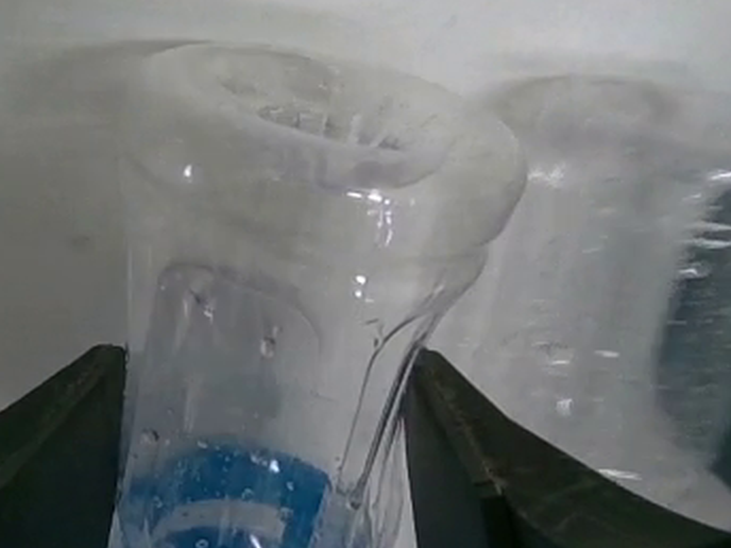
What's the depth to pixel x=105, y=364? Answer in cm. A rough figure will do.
13 cm or so.
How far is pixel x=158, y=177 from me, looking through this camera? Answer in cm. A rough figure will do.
16 cm from the camera.
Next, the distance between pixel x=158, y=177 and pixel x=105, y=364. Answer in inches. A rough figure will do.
Estimated: 2 in.
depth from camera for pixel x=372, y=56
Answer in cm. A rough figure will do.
The camera is 18 cm from pixel x=372, y=56.
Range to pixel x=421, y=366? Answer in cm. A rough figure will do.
It's 14 cm away.
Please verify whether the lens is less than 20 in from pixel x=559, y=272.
Yep.
